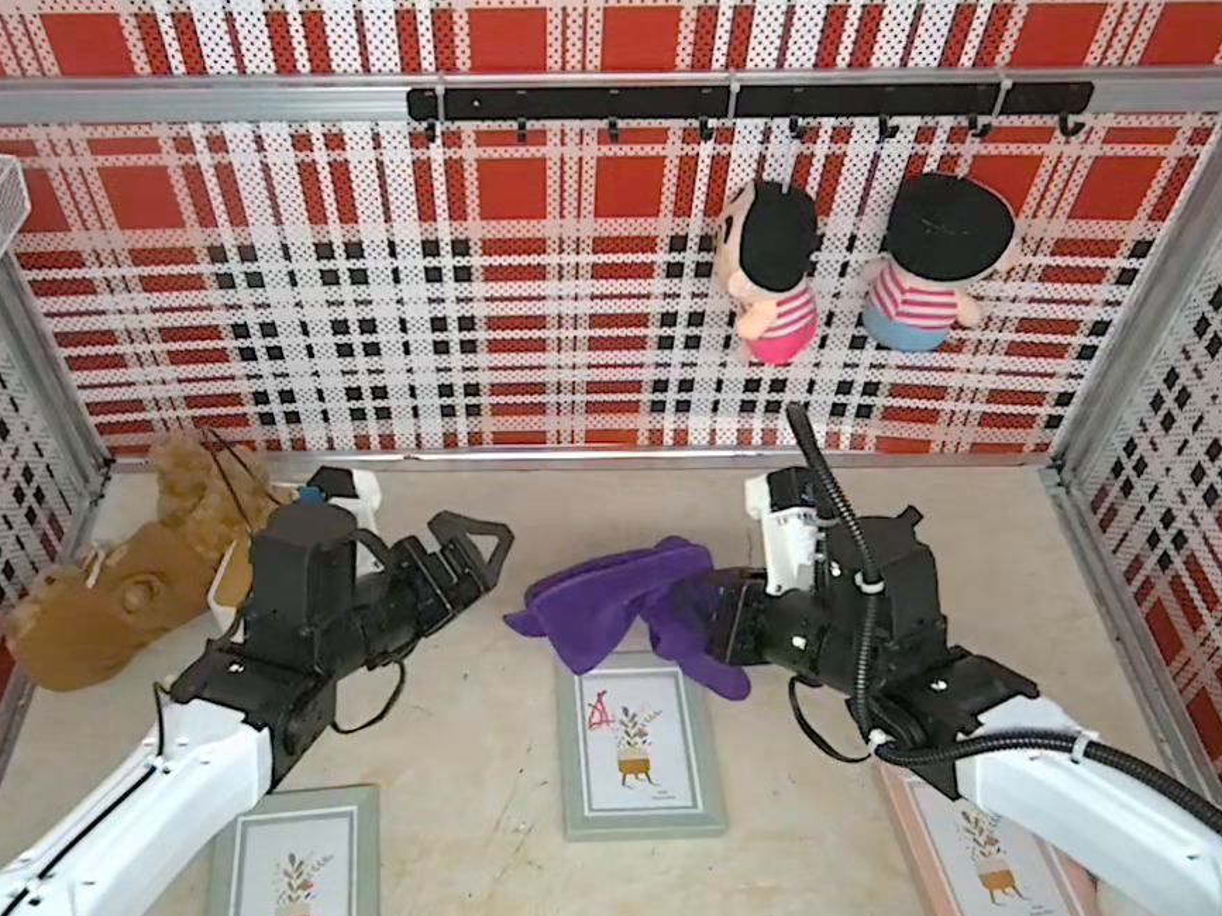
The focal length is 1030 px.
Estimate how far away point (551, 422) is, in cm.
127.0
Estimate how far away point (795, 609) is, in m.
0.73
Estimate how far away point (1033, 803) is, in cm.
56.1
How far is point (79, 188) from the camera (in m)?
1.00
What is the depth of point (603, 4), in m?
0.88
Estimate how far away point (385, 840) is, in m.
0.94
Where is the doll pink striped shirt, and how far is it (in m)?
(764, 244), 0.968 m
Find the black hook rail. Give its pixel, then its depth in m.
(1074, 100), 0.903 m
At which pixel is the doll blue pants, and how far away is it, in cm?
(942, 234), 94.1 cm
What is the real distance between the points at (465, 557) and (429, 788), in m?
0.33
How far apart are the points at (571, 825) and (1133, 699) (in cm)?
58.9
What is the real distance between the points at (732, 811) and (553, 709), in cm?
19.8
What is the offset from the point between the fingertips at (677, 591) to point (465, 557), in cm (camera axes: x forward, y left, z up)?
-10.3, 16.3, 2.7
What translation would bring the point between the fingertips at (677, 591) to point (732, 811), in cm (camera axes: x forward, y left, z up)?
11.0, -6.5, -20.5
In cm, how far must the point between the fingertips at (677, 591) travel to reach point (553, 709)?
24.3
